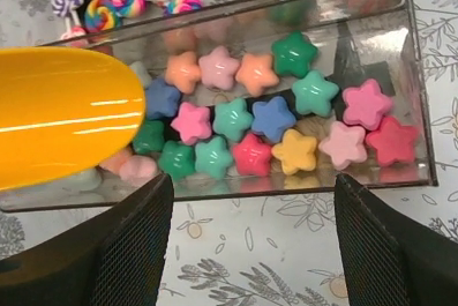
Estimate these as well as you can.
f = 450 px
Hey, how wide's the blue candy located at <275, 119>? approximately 0.022 metres
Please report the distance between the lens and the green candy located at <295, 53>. approximately 0.230 metres
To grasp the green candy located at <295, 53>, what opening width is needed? approximately 0.023 metres
